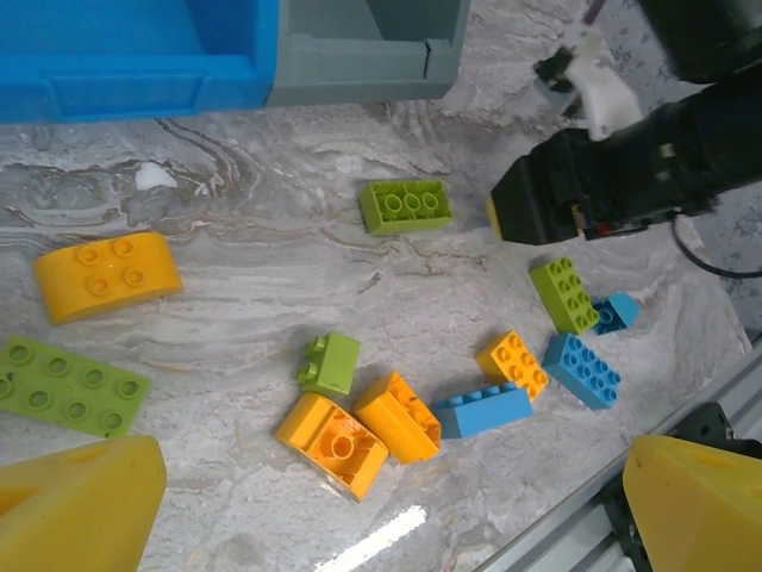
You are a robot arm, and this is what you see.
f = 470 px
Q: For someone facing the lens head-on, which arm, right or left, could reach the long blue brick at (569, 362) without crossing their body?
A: Left
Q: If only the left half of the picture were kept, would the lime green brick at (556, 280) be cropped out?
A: Yes
